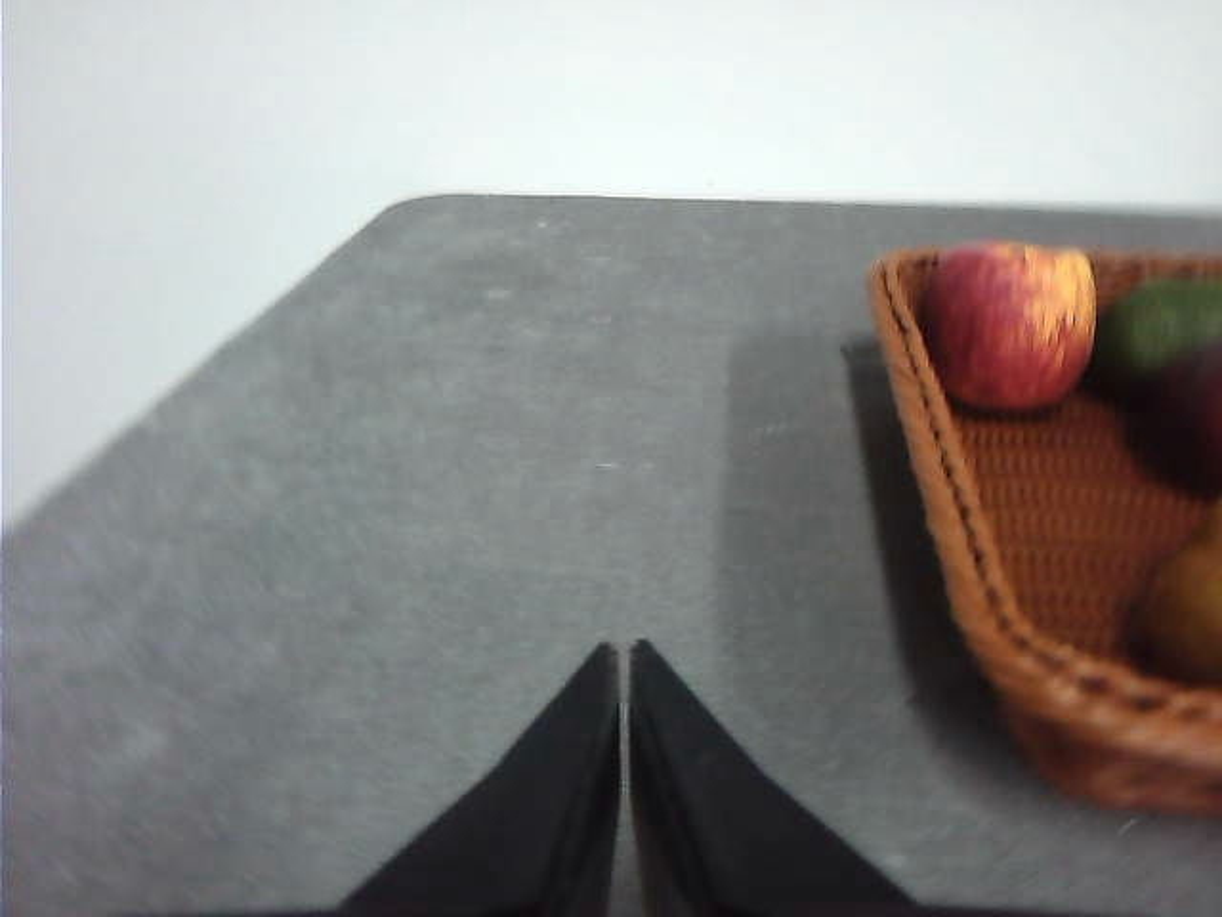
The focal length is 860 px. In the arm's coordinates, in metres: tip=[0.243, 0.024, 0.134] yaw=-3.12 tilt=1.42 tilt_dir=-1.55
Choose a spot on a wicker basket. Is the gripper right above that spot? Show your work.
Wicker basket: pixel (955, 514)
Going straight down, the gripper lands: below the picture
Gap right in the picture ≈ 0.093 m
Gap up in the picture ≈ 0.115 m
Picture right, in the arm's axes = (cos(yaw), sin(yaw)) = (cos(-3.12), sin(-3.12)) = (-1.000, -0.022)
Picture up, in the arm's axes = (-sin(yaw), cos(yaw)) = (0.022, -1.000)
Move = gap right × picture right + gap up × picture up = 0.093 × (-1.000, -0.022) + 0.115 × (0.022, -1.000) = (-0.090, -0.117) m
Goal = tip + move = (0.243, 0.024) + (-0.090, -0.117) = (0.153, -0.093) m
Length of the move = √((-0.090)² + (-0.117)²) = 0.148 m
Lined up (within 0.02 m)? 0.148 ≥ 0.02, so no
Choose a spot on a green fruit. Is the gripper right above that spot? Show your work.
Green fruit: pixel (1167, 319)
Going straight down, the gripper lands: below the picture
Gap right in the picture ≈ 0.226 m
Gap up in the picture ≈ 0.254 m
Picture right, in the arm's axes = (cos(yaw), sin(yaw)) = (cos(-3.12), sin(-3.12)) = (-1.000, -0.022)
Picture up, in the arm's axes = (-sin(yaw), cos(yaw)) = (0.022, -1.000)
Move = gap right × picture right + gap up × picture up = 0.226 × (-1.000, -0.022) + 0.254 × (0.022, -1.000) = (-0.220, -0.259) m
Goal = tip + move = (0.243, 0.024) + (-0.220, -0.259) = (0.023, -0.235) m
Length of the move = √((-0.220)² + (-0.259)²) = 0.340 m
Lined up (within 0.02 m)? 0.340 ≥ 0.02, so no
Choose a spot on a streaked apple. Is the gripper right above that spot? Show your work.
Streaked apple: pixel (1007, 319)
Going straight down, the gripper lands: below the picture
Gap right in the picture ≈ 0.154 m
Gap up in the picture ≈ 0.245 m
Picture right, in the arm's axes = (cos(yaw), sin(yaw)) = (cos(-3.12), sin(-3.12)) = (-1.000, -0.022)
Picture up, in the arm's axes = (-sin(yaw), cos(yaw)) = (0.022, -1.000)
Move = gap right × picture right + gap up × picture up = 0.154 × (-1.000, -0.022) + 0.245 × (0.022, -1.000) = (-0.149, -0.248) m
Goal = tip + move = (0.243, 0.024) + (-0.149, -0.248) = (0.094, -0.224) m
Length of the move = √((-0.149)² + (-0.248)²) = 0.289 m
Lined up (within 0.02 m)? 0.289 ≥ 0.02, so no
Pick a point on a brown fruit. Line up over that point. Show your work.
Brown fruit: pixel (1186, 608)
Going straight down, the gripper lands: below the picture
Gap right in the picture ≈ 0.159 m
Gap up in the picture ≈ 0.104 m
Picture right, in the arm's axes = (cos(yaw), sin(yaw)) = (cos(-3.12), sin(-3.12)) = (-1.000, -0.022)
Picture up, in the arm's axes = (-sin(yaw), cos(yaw)) = (0.022, -1.000)
Move = gap right × picture right + gap up × picture up = 0.159 × (-1.000, -0.022) + 0.104 × (0.022, -1.000) = (-0.157, -0.107) m
Goal = tip + move = (0.243, 0.024) + (-0.157, -0.107) = (0.086, -0.083) m
Length of the move = √((-0.157)² + (-0.107)²) = 0.190 m
Already lined up (within 0.02 m)? 0.190 ≥ 0.02, so no
